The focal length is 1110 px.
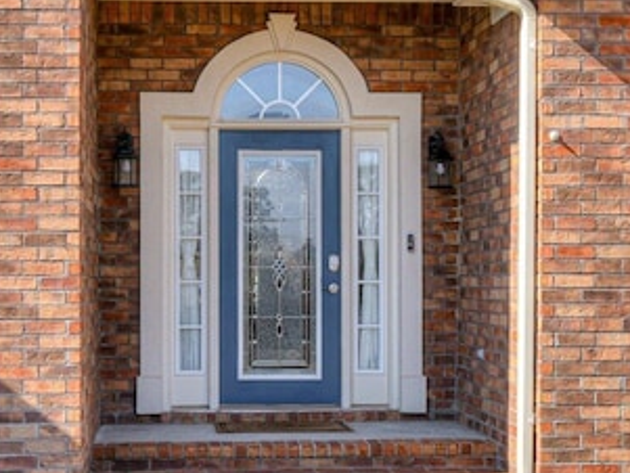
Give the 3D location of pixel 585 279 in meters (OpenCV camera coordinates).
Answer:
(1.57, 0.25, 6.52)

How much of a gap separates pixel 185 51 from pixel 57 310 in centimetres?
250

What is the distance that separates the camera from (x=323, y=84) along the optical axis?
8140 millimetres

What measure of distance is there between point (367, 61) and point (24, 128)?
2.77 metres

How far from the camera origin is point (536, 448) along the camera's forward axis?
6.45 meters

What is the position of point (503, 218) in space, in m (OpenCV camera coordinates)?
(1.17, -0.11, 6.97)

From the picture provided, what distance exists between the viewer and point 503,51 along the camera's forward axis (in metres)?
7.09

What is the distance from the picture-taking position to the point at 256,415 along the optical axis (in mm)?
7913

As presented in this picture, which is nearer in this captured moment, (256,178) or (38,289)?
(38,289)

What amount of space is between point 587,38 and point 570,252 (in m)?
1.26

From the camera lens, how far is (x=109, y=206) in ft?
26.0

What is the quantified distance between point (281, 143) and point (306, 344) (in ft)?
4.83

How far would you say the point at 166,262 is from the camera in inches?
315

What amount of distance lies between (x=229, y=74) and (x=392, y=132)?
125 cm

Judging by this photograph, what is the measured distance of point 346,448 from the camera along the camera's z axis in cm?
701

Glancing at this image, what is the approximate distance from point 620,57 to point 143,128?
10.9 feet

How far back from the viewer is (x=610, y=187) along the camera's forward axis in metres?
6.56

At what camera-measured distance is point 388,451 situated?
706 centimetres

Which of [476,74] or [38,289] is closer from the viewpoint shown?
[38,289]

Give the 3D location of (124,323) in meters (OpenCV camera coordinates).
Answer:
(-1.36, 0.62, 7.91)
